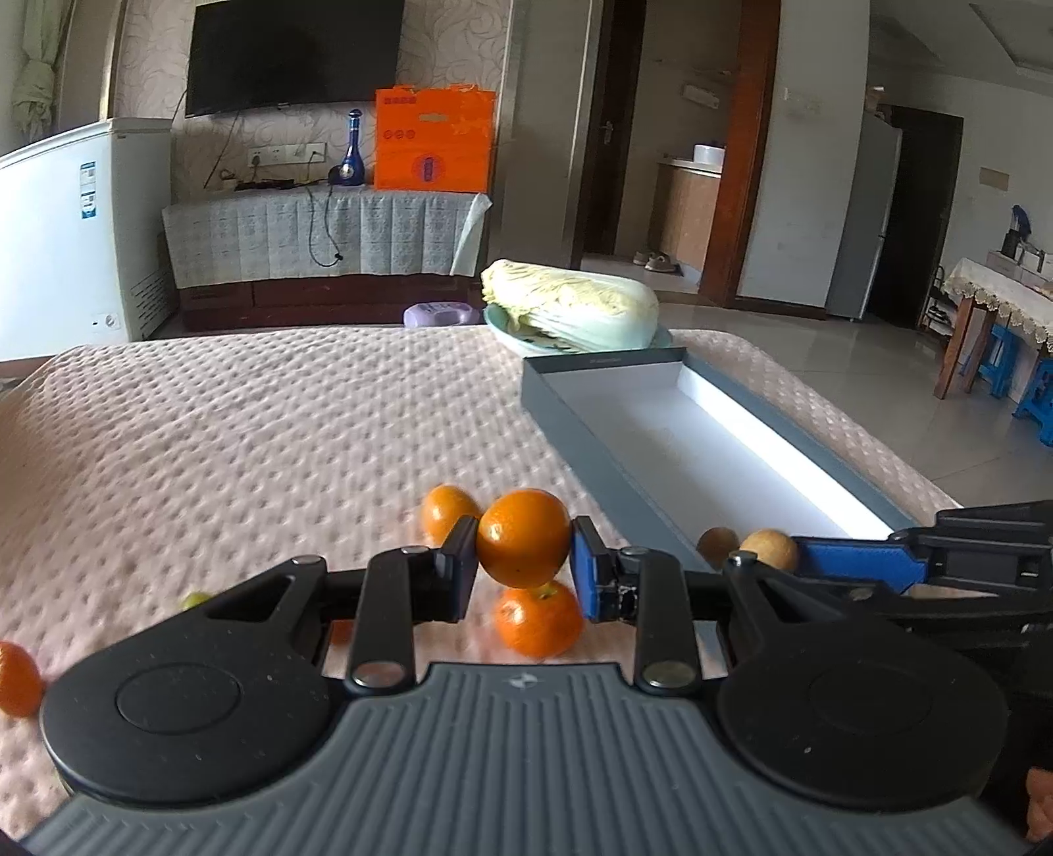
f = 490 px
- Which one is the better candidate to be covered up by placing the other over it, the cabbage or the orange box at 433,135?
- the cabbage
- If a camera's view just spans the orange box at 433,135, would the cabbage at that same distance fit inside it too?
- yes
